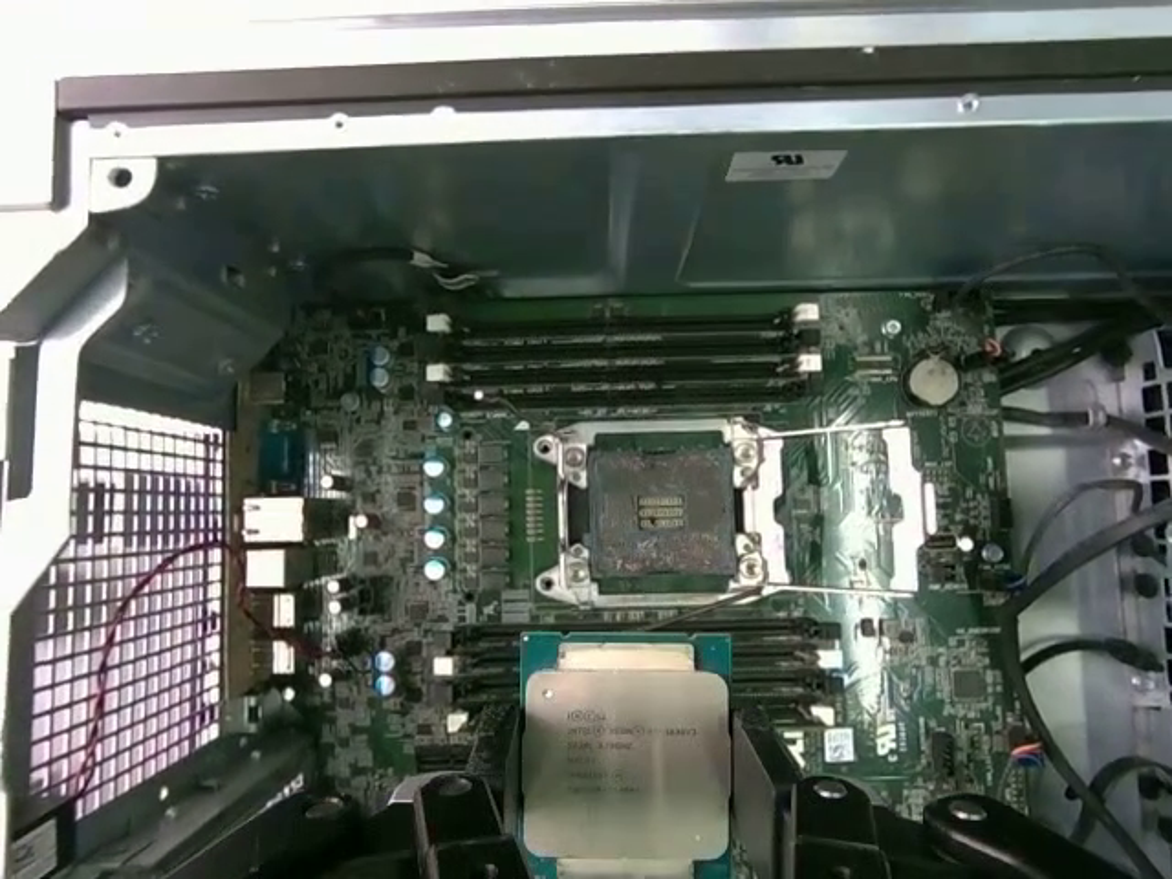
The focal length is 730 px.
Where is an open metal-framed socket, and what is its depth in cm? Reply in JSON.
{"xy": [654, 511], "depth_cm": 29.7}
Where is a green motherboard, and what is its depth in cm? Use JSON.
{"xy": [859, 685], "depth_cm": 29.2}
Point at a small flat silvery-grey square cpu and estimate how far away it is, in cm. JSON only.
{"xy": [625, 742], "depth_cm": 15.0}
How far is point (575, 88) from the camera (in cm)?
15.7
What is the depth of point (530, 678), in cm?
15.2
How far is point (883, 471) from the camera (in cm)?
29.9
